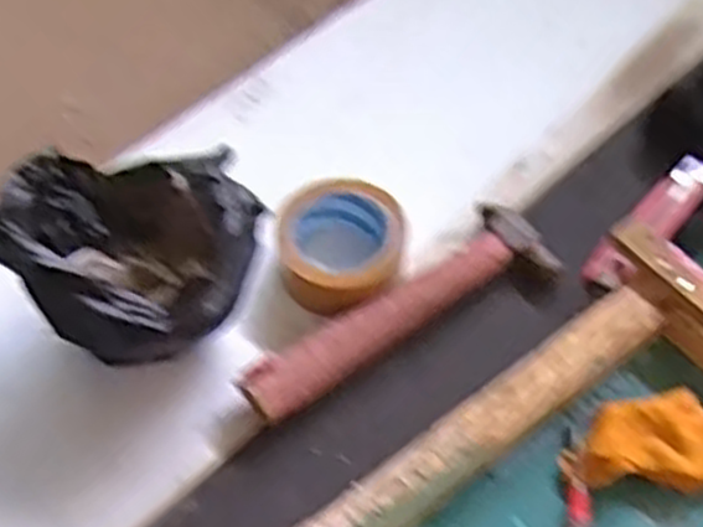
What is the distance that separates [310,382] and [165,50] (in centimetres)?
36.6

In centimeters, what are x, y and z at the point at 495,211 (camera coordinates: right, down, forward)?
(11.1, -4.0, 73.9)

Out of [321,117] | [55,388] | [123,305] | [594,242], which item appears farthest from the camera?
[321,117]

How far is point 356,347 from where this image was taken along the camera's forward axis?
0.674 metres

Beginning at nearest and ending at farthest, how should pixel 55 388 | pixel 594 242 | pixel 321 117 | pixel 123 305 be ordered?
pixel 123 305
pixel 55 388
pixel 594 242
pixel 321 117

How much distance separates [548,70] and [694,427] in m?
0.376

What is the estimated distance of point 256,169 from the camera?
806mm

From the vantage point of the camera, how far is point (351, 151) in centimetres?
84.3

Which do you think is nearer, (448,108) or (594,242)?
(594,242)

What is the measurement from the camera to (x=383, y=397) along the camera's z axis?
2.185ft

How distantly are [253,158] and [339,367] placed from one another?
0.225 m

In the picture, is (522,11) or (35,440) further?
(522,11)

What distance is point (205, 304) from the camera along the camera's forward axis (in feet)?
1.995

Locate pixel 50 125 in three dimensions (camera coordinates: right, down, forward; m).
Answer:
(-0.270, -0.123, 0.862)

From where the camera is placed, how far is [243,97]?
82.2 cm

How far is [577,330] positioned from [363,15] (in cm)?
36.8

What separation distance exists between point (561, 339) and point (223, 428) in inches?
9.62

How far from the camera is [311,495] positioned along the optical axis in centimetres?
64.1

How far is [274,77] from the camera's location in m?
0.841

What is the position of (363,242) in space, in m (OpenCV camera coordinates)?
(0.010, -0.016, 0.749)

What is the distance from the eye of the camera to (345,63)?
2.814 feet

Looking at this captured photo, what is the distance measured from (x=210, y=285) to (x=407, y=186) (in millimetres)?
288

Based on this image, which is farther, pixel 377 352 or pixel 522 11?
pixel 522 11
